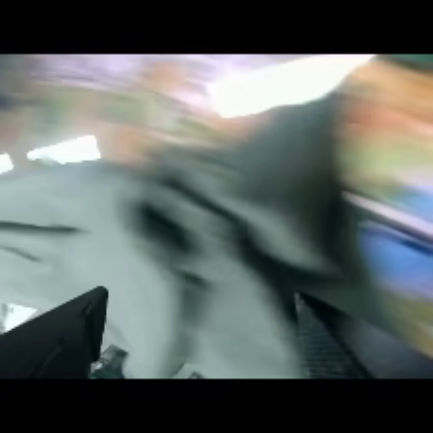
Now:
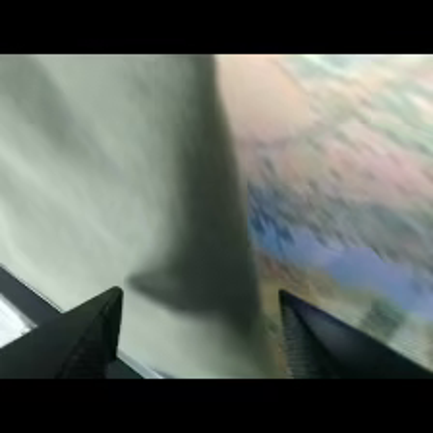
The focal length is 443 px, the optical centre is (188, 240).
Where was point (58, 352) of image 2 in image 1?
on the gripper
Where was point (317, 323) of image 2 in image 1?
on the gripper
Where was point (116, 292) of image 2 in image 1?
on the gripper
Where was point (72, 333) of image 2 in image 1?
on the gripper
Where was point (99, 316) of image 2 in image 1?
on the gripper
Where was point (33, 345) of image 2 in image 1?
on the gripper
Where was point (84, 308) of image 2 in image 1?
on the gripper
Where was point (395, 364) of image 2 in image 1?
on the gripper
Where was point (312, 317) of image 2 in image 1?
on the gripper
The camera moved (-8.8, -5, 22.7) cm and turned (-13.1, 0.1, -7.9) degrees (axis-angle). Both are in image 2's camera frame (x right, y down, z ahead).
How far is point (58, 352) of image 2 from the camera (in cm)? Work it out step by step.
In image 1: it moves with the camera, so can't triangulate
Depth ≈ 10.8 cm
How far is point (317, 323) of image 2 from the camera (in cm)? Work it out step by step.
In image 1: it moves with the camera, so can't triangulate
Depth ≈ 13.4 cm
